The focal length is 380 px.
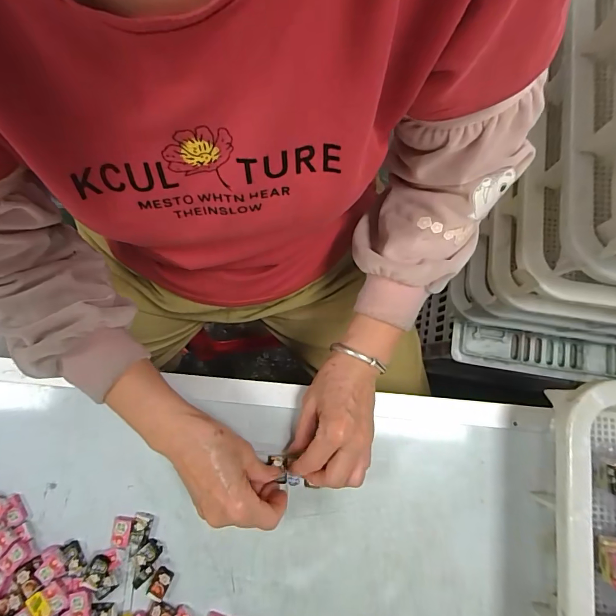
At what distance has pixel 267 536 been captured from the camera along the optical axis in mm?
367

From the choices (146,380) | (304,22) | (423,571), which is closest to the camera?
(304,22)

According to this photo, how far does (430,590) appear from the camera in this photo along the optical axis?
14.53 inches

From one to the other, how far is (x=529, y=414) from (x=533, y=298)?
0.458ft

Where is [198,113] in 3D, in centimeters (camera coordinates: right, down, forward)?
(-6.0, -10.5, 20.2)

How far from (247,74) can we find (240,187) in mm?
68

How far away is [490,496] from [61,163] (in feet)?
1.510

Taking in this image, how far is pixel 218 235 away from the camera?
0.283m

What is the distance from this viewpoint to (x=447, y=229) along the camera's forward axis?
329mm

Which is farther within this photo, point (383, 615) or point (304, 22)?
point (383, 615)

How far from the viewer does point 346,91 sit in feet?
0.654

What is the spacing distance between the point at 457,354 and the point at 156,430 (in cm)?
51.0

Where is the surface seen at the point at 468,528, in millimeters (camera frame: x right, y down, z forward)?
(156, 218, 385)

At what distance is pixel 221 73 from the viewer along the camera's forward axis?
0.610 feet

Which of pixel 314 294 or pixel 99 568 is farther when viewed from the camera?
pixel 314 294

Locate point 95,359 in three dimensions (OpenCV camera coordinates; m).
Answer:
(-0.174, 0.043, 0.293)

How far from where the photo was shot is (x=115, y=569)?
1.137 feet

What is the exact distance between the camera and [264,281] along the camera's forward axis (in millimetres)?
406

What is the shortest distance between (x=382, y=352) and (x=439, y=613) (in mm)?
256

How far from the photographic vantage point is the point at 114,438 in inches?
14.88

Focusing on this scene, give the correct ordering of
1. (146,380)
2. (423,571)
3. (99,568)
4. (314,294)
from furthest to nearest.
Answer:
(314,294)
(423,571)
(99,568)
(146,380)

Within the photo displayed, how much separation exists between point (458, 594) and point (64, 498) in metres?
0.399

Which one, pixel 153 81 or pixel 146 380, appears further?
pixel 146 380
